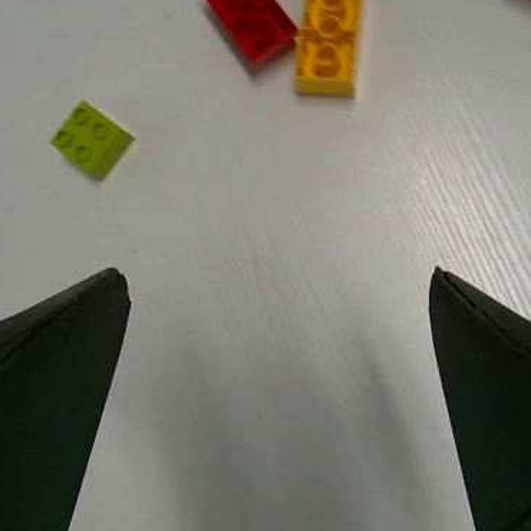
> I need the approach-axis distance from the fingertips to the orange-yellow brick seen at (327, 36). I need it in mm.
~185 mm
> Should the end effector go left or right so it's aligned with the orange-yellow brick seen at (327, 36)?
Right
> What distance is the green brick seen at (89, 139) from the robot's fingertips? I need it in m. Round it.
~0.21 m
